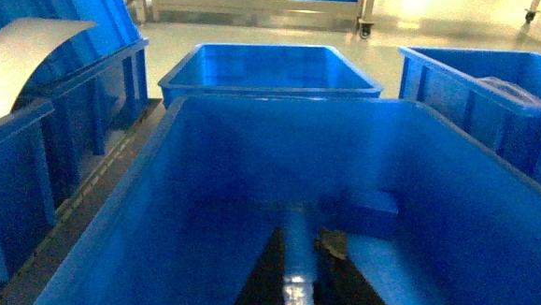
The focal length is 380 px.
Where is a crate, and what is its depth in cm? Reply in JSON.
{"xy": [222, 68], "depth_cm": 92.7}
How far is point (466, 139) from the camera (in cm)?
37.6
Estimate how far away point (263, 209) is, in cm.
53.4
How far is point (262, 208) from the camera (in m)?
0.536
